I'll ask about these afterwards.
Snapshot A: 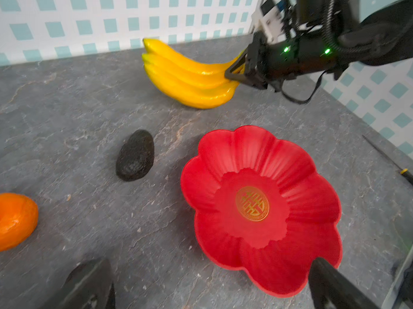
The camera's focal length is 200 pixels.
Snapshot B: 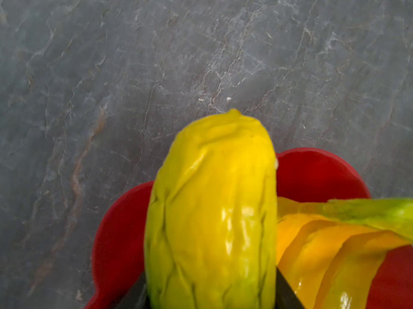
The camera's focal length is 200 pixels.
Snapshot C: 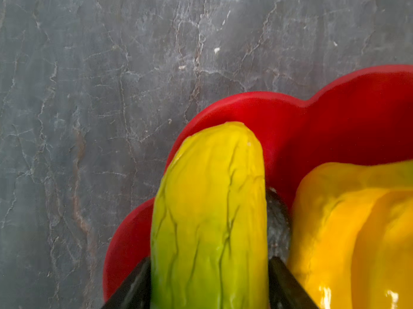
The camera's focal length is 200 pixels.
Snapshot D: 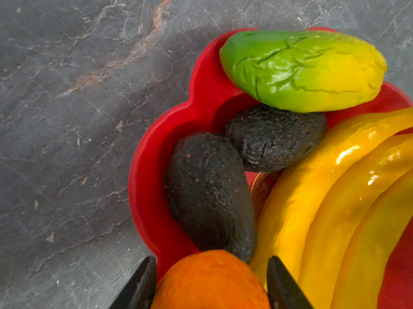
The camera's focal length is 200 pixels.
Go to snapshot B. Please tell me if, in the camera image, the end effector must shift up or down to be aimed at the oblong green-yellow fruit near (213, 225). up
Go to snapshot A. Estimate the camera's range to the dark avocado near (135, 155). about 29.4 cm
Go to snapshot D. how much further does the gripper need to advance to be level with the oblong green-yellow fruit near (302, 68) about 6.1 cm
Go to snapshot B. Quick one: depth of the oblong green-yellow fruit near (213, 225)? about 6.1 cm
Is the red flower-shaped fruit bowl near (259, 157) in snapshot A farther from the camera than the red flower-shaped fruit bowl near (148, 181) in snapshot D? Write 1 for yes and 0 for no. 1
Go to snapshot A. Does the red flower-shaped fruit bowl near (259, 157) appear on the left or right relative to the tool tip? right
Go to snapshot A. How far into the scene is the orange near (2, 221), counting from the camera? about 22.1 cm
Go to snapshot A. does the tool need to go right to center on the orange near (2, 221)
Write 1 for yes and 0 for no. 0
